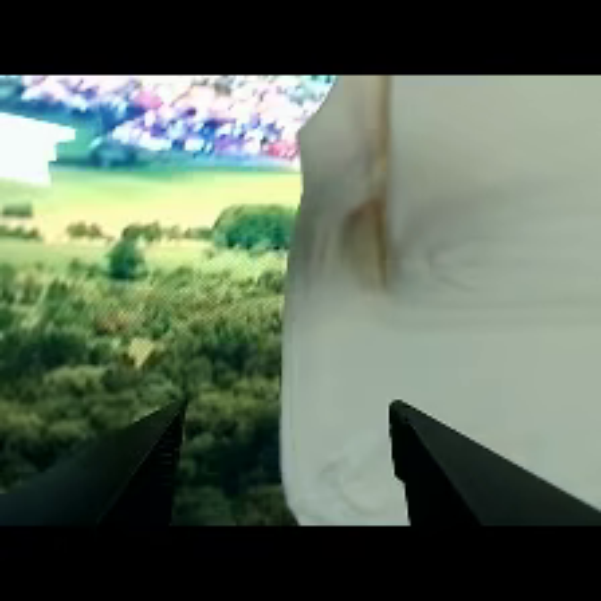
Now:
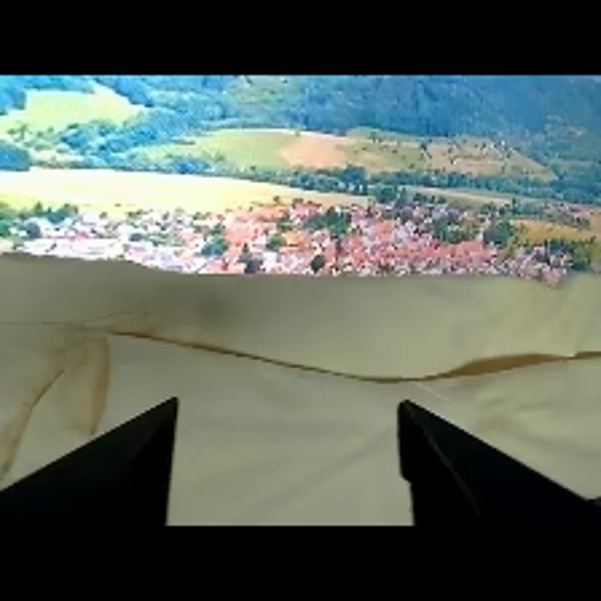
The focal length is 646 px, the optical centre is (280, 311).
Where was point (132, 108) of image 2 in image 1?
out of view
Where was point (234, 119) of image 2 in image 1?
out of view
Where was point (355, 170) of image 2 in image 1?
out of view
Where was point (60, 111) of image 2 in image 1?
out of view
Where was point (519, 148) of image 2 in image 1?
out of view
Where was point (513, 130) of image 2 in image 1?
out of view
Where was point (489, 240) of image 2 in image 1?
out of view
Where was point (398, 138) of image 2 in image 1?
out of view
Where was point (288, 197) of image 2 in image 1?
out of view
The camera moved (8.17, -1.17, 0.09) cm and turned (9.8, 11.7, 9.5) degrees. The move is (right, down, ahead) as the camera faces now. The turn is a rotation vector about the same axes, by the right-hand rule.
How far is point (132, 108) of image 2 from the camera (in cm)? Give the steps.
Match in image 1: out of view, so can't triangulate
Estimated depth ≈ 27.2 cm
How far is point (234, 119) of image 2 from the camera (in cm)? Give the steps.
Match in image 1: out of view, so can't triangulate
Estimated depth ≈ 29.4 cm
